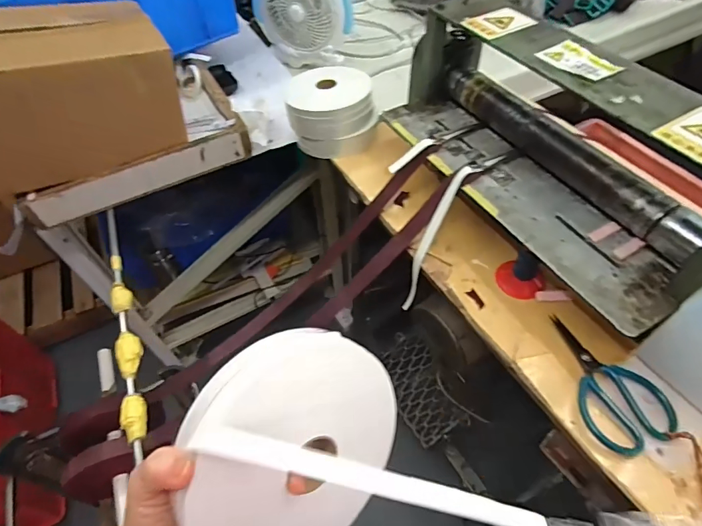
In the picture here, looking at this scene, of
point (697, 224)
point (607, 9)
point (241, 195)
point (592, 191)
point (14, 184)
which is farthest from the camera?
point (607, 9)

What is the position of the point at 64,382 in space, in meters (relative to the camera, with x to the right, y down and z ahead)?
(-0.969, 0.406, 1.450)

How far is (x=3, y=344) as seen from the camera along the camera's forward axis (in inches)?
46.01

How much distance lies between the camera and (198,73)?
3.024ft

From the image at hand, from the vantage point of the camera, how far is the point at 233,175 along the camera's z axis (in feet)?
3.46

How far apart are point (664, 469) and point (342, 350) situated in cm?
41.9

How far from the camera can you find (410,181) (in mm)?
758

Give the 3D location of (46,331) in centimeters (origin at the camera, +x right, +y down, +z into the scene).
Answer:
(-104.2, 23.3, 147.0)

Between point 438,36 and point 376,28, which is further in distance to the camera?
point 376,28

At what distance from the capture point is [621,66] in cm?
52.8

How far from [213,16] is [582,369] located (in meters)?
0.99

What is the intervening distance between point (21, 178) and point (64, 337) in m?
1.00

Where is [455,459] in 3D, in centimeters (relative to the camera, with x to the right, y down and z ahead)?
(28.6, 53.9, 117.8)

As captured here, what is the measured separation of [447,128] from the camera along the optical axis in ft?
2.38

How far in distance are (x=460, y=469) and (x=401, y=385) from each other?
0.897 feet

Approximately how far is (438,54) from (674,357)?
1.827 feet

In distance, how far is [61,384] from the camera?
4.739ft

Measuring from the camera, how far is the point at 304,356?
295 millimetres

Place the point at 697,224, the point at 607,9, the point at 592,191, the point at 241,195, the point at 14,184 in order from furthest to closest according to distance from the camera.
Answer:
the point at 607,9 > the point at 241,195 > the point at 14,184 > the point at 592,191 > the point at 697,224

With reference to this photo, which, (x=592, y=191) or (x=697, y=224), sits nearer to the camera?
(x=697, y=224)

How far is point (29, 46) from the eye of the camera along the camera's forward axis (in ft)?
2.00

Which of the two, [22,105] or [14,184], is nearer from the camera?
[22,105]

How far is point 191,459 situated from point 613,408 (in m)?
0.49
